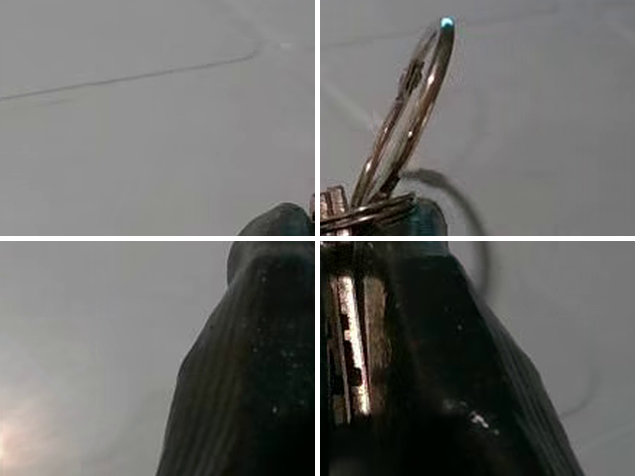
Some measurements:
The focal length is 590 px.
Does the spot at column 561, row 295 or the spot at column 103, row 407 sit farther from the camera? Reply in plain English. It's the spot at column 561, row 295.
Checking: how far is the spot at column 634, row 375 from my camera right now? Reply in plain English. About 105mm.
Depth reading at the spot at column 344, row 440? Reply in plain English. 72mm.
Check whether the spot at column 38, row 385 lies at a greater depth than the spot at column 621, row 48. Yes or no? no
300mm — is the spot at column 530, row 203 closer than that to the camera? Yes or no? yes
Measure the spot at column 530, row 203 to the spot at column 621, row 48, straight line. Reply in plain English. ~85mm
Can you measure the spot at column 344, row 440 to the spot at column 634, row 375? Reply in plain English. The distance is about 60mm.
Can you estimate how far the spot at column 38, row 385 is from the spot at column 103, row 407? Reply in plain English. Close to 12mm.
